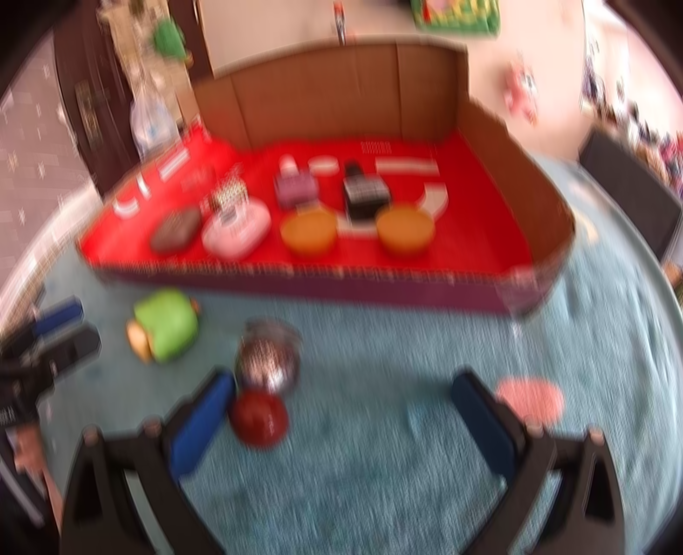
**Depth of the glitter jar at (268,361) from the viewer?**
Depth: 10.6cm.

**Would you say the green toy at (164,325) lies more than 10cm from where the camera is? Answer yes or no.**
yes

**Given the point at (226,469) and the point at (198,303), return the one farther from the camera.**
The point at (198,303) sits farther back.

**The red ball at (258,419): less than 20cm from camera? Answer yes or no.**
yes

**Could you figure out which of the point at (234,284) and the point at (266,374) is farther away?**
I think the point at (234,284).

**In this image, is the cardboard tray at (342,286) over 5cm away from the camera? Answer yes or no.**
yes

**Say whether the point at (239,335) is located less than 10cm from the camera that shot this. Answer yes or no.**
no

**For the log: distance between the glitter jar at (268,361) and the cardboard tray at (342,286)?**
Roughly 4.7cm.

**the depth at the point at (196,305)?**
Its depth is about 14.8cm.

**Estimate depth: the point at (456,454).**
It's about 9.1cm away.

